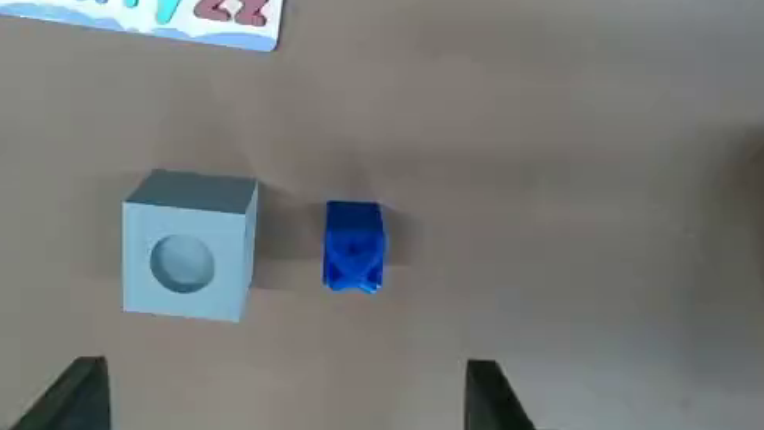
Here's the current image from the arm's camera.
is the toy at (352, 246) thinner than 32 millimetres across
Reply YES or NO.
NO

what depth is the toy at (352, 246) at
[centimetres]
45.5 centimetres

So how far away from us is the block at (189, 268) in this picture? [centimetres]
46.8 centimetres

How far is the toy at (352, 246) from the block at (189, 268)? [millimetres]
127 millimetres

